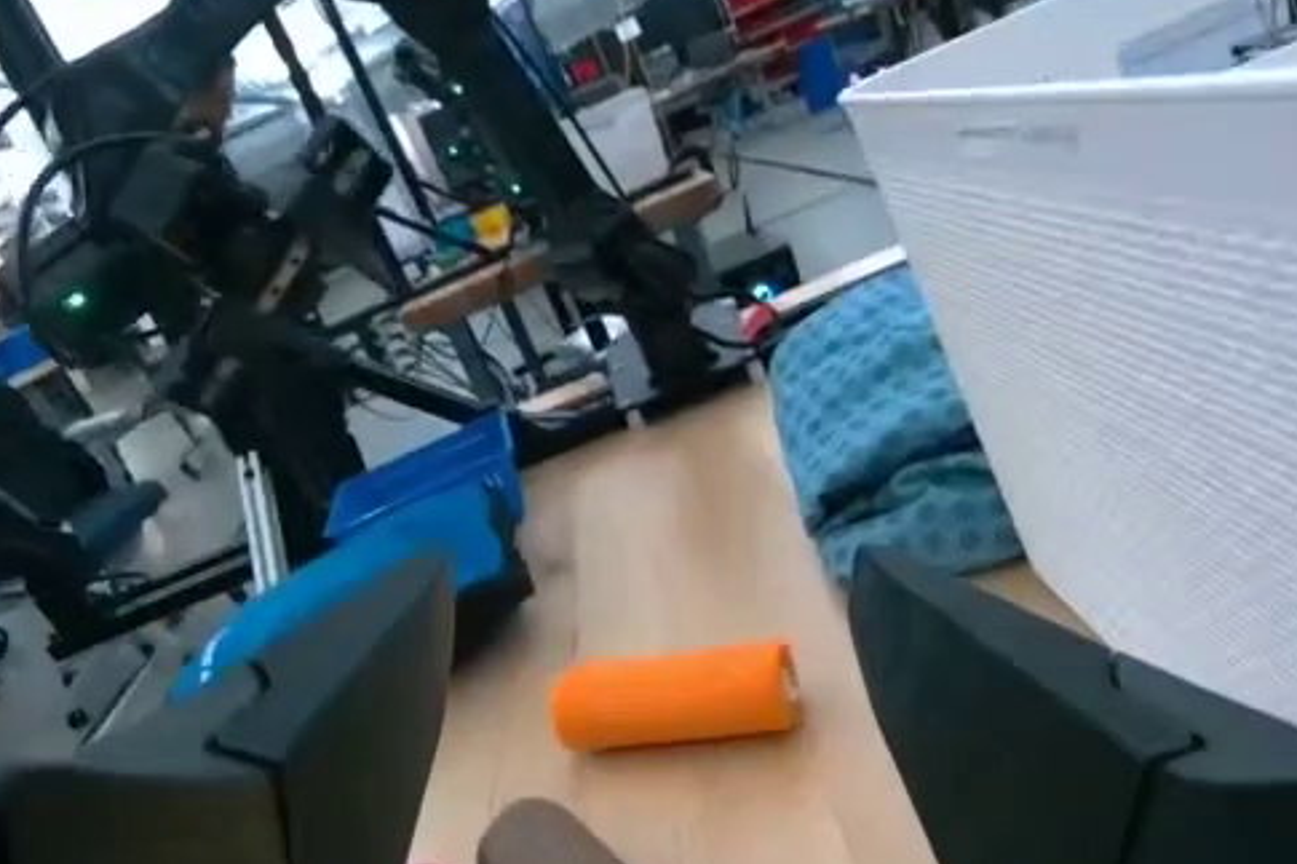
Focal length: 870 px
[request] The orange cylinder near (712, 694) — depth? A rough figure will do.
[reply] 35 centimetres
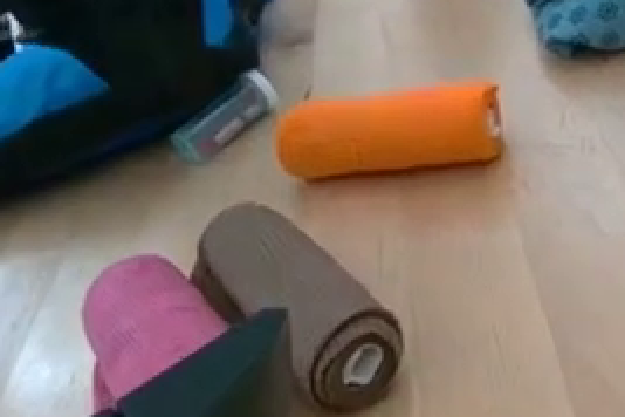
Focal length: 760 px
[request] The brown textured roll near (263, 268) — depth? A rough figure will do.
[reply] 28 centimetres
